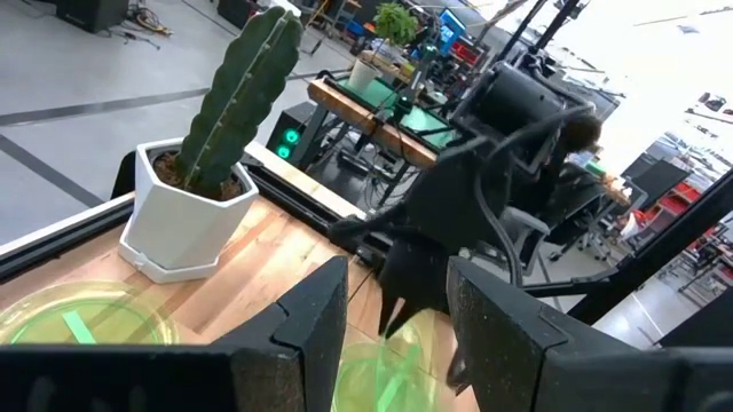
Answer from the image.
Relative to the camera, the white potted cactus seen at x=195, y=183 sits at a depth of 0.4 meters.
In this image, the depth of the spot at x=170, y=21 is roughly 3.9 meters.
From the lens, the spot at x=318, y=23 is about 4.8 meters away.
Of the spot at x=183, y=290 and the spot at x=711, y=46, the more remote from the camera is the spot at x=711, y=46.
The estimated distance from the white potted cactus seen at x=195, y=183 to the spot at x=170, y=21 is 4.4 meters.
